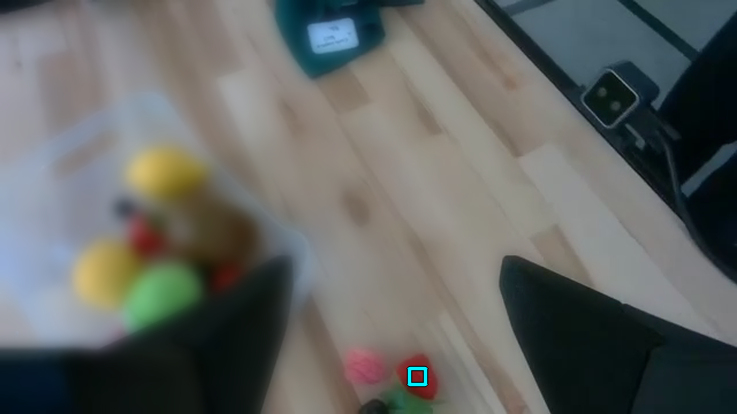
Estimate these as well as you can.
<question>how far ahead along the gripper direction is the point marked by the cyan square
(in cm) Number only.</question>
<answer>9.1</answer>
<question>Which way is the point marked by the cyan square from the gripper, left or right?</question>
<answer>right</answer>
